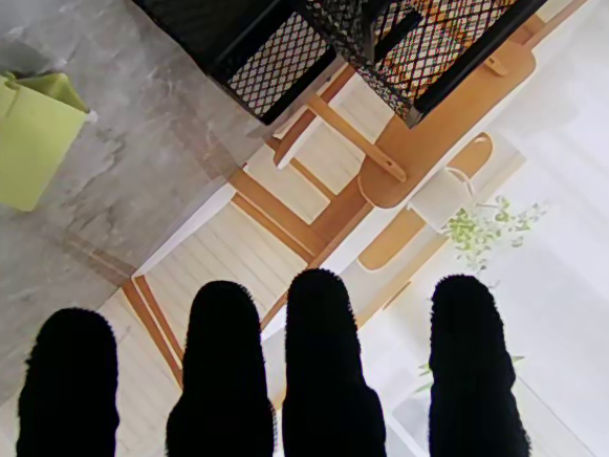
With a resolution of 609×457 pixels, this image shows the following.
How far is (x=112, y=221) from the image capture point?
377mm

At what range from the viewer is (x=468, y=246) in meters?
0.445

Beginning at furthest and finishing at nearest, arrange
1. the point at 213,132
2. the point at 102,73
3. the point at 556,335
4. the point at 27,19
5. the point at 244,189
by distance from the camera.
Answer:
the point at 244,189 → the point at 556,335 → the point at 213,132 → the point at 102,73 → the point at 27,19

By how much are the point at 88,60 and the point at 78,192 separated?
0.334ft

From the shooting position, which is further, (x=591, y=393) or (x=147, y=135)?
(x=591, y=393)

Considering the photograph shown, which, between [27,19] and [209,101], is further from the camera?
[209,101]

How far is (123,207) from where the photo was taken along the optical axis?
14.67 inches

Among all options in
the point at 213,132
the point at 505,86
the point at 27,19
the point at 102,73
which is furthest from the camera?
the point at 505,86

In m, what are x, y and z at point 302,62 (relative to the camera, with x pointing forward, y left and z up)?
(0.292, 0.000, 0.083)

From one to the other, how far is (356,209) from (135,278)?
211mm

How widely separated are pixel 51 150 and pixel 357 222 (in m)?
0.302

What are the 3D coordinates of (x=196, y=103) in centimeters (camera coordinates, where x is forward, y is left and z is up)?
(32.8, 5.9, 6.9)

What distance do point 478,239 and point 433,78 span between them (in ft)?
0.743

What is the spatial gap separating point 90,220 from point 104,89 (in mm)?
121

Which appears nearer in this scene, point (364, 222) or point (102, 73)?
point (102, 73)

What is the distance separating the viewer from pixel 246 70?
11.68 inches

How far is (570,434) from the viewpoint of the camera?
40.3 cm

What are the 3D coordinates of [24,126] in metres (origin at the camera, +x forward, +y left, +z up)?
(0.202, 0.093, 0.034)

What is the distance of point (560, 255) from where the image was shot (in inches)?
16.62

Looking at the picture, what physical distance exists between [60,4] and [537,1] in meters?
0.184

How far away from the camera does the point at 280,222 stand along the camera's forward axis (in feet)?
1.660

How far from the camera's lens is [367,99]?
1.609ft

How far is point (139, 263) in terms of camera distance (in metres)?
0.513
